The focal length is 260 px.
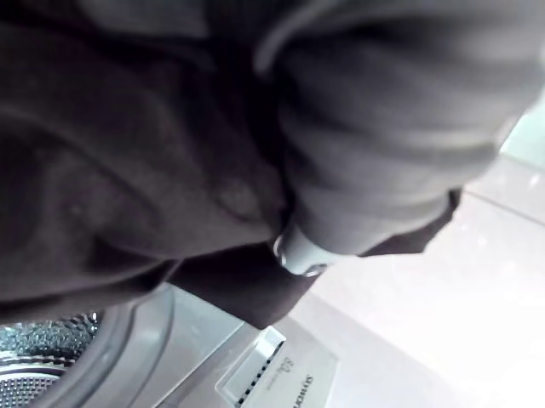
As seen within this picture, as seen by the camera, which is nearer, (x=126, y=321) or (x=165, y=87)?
(x=165, y=87)

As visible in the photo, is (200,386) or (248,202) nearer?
(248,202)

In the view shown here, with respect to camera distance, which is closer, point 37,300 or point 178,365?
point 37,300

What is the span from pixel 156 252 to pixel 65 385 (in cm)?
24.6

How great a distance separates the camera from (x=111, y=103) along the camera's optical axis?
0.073 m

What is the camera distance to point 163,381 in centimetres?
24.0

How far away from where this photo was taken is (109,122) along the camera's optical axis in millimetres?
73

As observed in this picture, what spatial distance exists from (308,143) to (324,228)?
29mm

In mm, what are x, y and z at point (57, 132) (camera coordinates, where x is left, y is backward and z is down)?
(59, -69, -22)

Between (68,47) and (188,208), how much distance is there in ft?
0.181

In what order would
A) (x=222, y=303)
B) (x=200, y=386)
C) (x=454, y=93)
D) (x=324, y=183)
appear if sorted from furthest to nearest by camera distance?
(x=200, y=386)
(x=222, y=303)
(x=324, y=183)
(x=454, y=93)

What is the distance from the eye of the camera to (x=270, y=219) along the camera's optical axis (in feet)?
0.297

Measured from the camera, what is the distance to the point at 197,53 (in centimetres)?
6.3

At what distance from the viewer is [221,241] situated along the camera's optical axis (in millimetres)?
86

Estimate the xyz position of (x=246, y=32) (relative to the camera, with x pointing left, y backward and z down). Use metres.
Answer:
(0.007, -0.057, -0.040)

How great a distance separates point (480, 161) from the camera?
63 mm

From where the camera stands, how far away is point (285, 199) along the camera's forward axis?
92mm

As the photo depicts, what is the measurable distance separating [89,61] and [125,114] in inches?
0.66

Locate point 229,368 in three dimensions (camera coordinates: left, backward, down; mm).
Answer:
(50, -261, 156)

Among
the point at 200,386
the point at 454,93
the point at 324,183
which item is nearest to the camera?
the point at 454,93

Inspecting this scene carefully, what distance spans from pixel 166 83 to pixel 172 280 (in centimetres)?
10.8

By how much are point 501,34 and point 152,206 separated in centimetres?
9.3

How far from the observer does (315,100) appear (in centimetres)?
6.4
